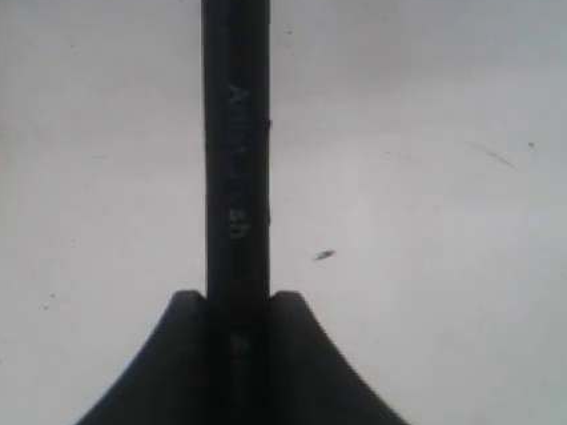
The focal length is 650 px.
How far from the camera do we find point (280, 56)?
0.161m

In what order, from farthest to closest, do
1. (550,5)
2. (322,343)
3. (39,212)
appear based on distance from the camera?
(39,212)
(550,5)
(322,343)

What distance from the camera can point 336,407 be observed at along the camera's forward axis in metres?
0.082

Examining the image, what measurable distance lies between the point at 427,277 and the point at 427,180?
2.8 cm

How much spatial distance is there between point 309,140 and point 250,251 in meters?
0.068

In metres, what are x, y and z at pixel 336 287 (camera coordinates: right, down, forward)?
(0.014, 0.020, 0.184)

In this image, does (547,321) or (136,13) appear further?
(547,321)

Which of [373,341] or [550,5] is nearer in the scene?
[550,5]

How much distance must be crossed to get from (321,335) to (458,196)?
85 mm

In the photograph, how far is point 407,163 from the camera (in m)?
0.170

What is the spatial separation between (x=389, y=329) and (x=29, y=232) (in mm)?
105

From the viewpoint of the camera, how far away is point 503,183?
17.2 centimetres

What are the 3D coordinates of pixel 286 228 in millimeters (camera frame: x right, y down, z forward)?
(1, 4, 178)

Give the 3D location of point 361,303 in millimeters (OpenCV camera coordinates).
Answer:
(21, 25, 186)

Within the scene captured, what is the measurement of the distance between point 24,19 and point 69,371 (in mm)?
104

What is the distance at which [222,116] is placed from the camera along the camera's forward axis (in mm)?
104

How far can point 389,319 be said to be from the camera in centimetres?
18.8

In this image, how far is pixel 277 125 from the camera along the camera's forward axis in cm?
16.8

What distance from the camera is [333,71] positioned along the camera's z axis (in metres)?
0.162

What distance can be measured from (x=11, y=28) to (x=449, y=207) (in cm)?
12.2

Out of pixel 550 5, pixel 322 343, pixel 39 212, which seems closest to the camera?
pixel 322 343

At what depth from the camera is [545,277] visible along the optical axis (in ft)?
0.594

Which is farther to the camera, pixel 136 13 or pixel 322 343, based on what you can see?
pixel 136 13
